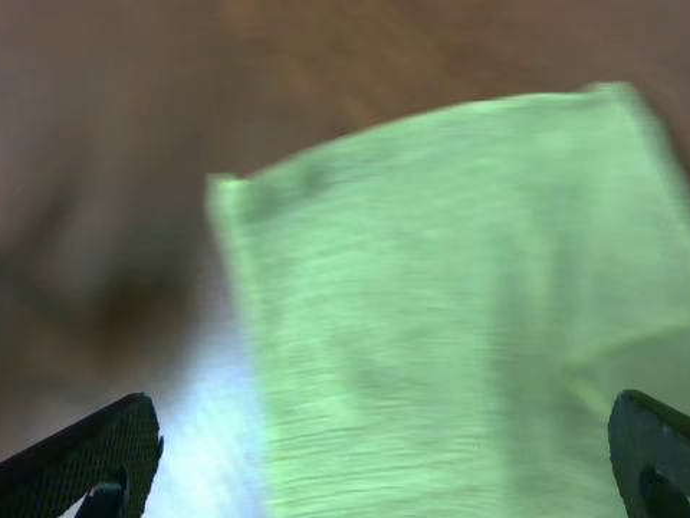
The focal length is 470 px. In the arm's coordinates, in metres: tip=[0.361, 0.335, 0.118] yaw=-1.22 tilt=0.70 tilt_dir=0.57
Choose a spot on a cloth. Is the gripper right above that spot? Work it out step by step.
Cloth: pixel (485, 279)
Where the gripper would land: (425, 399)
Gap right in the picture ≈ 0.029 m
Gap up in the picture ≈ 0.054 m
Picture right, in the arm's axes = (cos(yaw), sin(yaw)) = (cos(-1.22), sin(-1.22)) = (0.344, -0.939)
Picture up, in the arm's axes = (-sin(yaw), cos(yaw)) = (0.939, 0.344)
Move = gap right · picture right + gap up · picture up = 0.029 · (0.344, -0.939) + 0.054 · (0.939, 0.344) = (0.061, -0.009) m
Target = tip + move = (0.361, 0.335) + (0.061, -0.009) = (0.422, 0.326) m
Distance to move = √(0.061² + (-0.009)²) = 0.062 m
Lined up (within 0.02 m)? 0.062 ≥ 0.02, so no
